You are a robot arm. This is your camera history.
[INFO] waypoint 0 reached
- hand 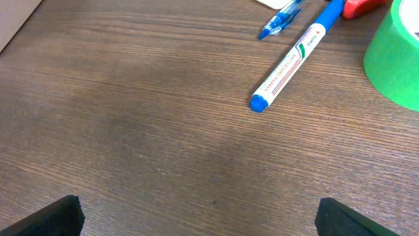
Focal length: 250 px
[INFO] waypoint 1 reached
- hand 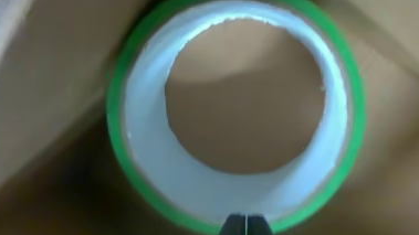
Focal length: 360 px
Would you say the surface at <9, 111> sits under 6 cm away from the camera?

no

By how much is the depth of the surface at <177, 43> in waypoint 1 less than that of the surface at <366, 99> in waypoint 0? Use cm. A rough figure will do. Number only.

4

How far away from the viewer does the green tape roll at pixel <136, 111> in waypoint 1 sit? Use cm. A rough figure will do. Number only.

14

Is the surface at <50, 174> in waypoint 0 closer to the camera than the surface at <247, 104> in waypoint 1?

no

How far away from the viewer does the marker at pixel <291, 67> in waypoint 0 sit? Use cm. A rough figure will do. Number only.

21

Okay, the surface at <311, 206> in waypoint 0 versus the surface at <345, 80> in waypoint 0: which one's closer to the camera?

surface at <311, 206> in waypoint 0

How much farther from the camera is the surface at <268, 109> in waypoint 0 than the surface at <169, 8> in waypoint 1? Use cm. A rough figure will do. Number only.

8

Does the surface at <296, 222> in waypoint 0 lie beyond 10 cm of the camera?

yes

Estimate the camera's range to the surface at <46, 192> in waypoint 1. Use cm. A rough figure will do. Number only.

16

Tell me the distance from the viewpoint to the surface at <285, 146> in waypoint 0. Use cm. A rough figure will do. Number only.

19

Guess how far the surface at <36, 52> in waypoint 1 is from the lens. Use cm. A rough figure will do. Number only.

9

